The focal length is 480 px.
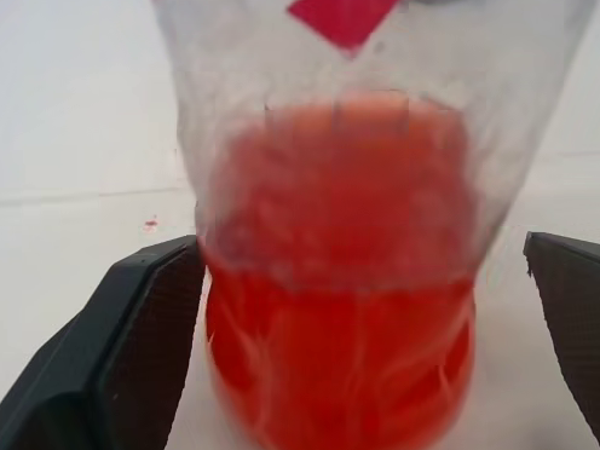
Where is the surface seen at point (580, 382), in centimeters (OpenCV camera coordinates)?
(4.8, 2.7, 7.9)

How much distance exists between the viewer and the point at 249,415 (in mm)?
84

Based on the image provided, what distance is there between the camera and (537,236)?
0.095 metres

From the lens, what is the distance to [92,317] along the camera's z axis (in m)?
0.068

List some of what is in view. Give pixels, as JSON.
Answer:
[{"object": "red drink", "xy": [339, 316]}]

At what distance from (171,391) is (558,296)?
0.071 m

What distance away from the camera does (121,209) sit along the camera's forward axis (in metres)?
0.178

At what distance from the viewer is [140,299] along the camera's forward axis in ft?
0.231

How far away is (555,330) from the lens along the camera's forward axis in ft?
0.288

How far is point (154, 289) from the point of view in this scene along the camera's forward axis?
0.074 metres

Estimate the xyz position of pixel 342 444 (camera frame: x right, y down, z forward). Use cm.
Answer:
(0.8, 3.8, 8.3)

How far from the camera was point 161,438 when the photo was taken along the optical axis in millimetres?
77
